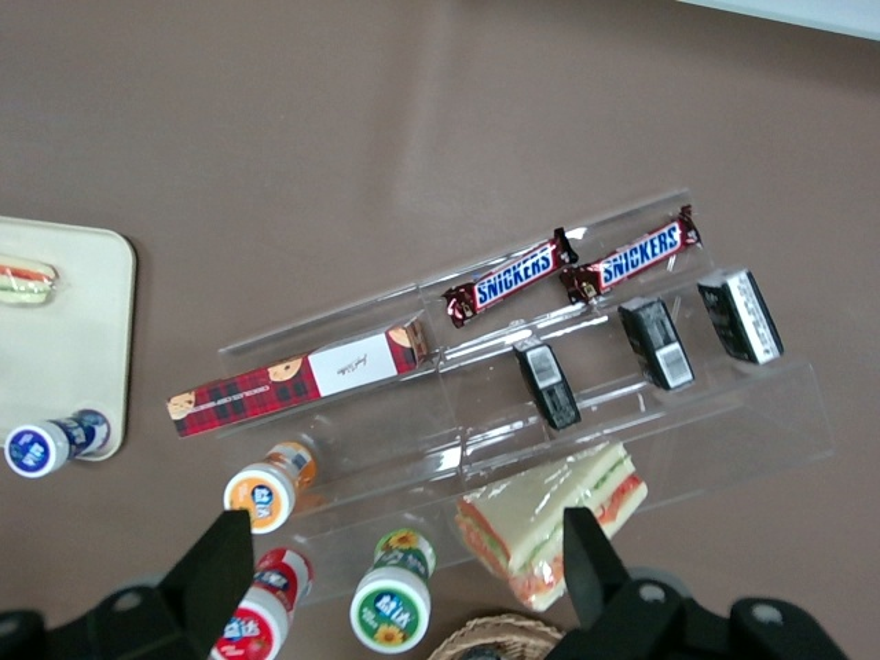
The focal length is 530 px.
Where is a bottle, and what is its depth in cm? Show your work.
Position in the image: (389, 612)
Endpoints: (362, 579), (430, 602)
Span in the image = √((430 - 362)² + (602 - 579)²) = 72 px
Physical span ≈ 5.0 cm
Distance from the camera = focal length · physical span / span in the image = 530 · 5.0 / 72 = 36.8 cm
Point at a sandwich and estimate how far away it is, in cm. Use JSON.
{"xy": [509, 521], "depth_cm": 36.0}
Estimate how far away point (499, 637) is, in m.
0.553
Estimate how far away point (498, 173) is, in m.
0.561
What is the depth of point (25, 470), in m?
0.534
